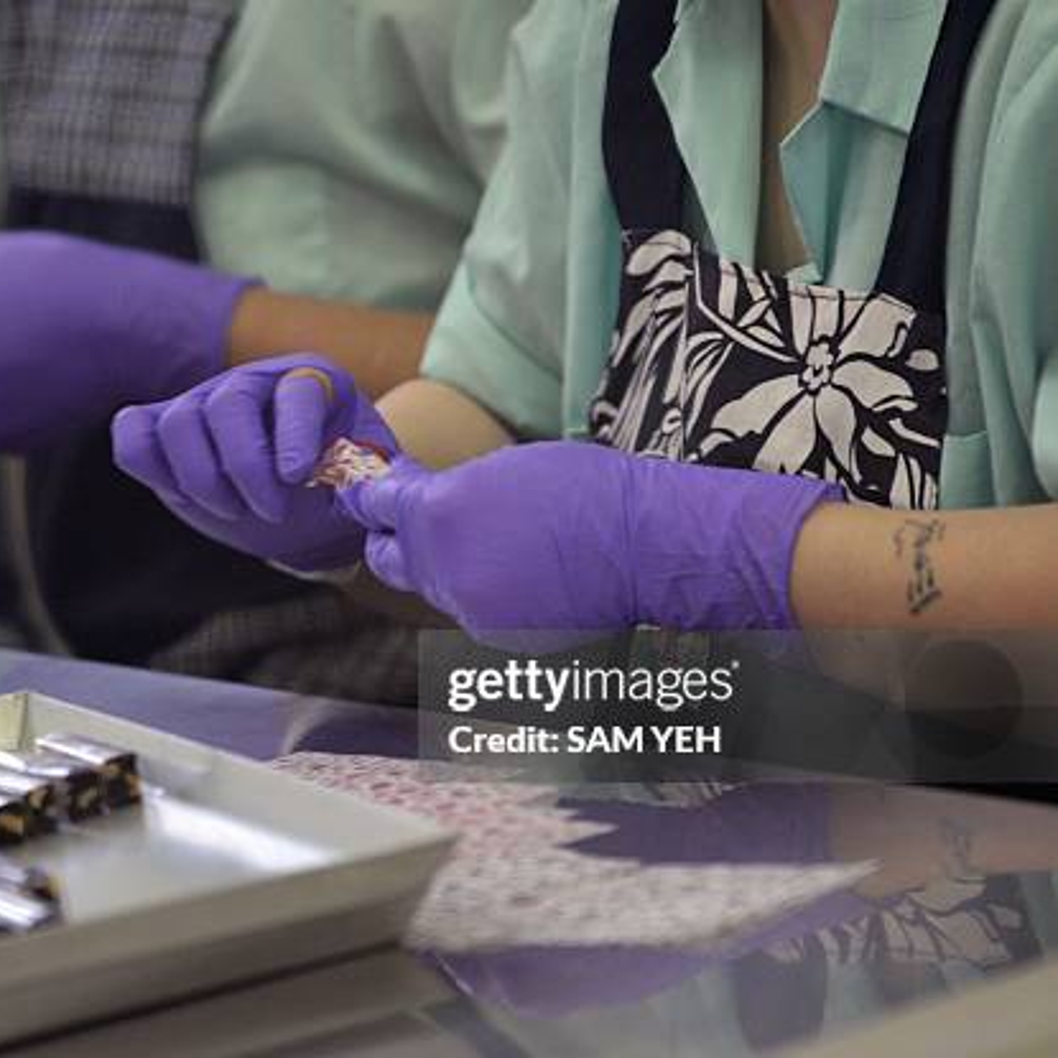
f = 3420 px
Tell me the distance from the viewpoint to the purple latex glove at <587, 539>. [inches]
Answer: Approximately 53.8 in
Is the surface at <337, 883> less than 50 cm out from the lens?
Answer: No
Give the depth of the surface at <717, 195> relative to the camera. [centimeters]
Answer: Approximately 145.4 cm
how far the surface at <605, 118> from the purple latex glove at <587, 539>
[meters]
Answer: Approximately 0.232 m
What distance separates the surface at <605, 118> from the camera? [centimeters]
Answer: Approximately 150.6 cm
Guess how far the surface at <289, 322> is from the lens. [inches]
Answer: Approximately 71.0 in
